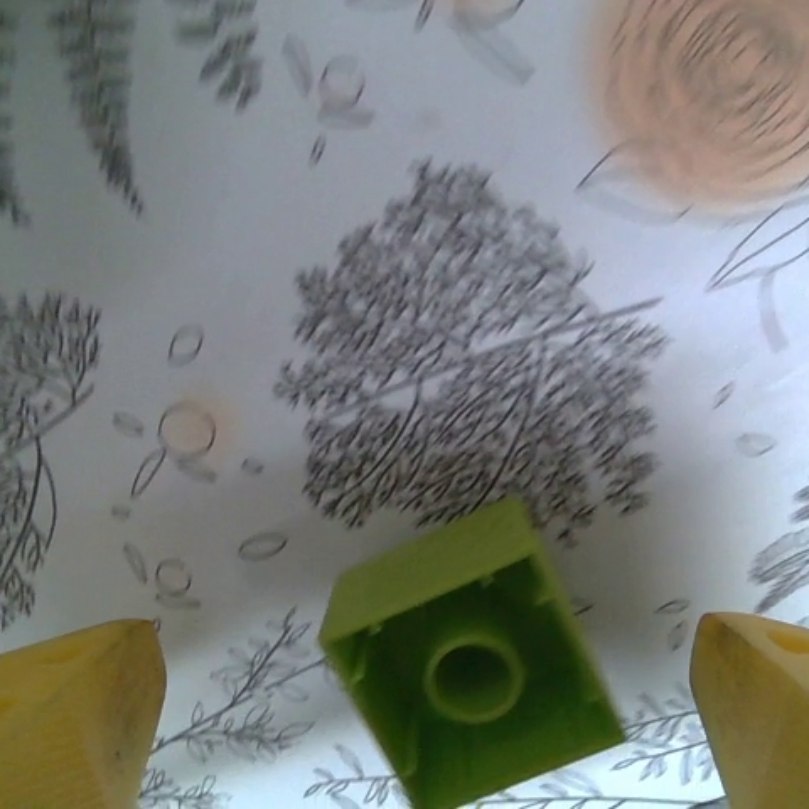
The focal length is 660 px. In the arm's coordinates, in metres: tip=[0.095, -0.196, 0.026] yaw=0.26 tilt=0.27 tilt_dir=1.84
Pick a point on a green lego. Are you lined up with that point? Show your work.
Green lego: pixel (469, 675)
Going straight down, the gripper lands at: (427, 645)
Offset right in the image ≈ 0.006 m
Offset up in the image ≈ -0.005 m
Image right, in the arm's axes = (cos(yaw), sin(yaw)) = (cos(0.26), sin(0.26)) = (0.966, 0.257)
Image up, in the arm's axes = (-sin(yaw), cos(yaw)) = (-0.257, 0.966)
Move = offset right · image right + offset up · image up = 0.006 · (0.966, 0.257) + (-0.005) · (-0.257, 0.966) = (0.007, -0.003) m
New position = tip + move = (0.095, -0.196) + (0.007, -0.003) = (0.102, -0.199) m
Distance to move = √(0.007² + (-0.003)²) = 0.008 m
Lined up (within 0.02 m)? 0.008 < 0.02, so yes
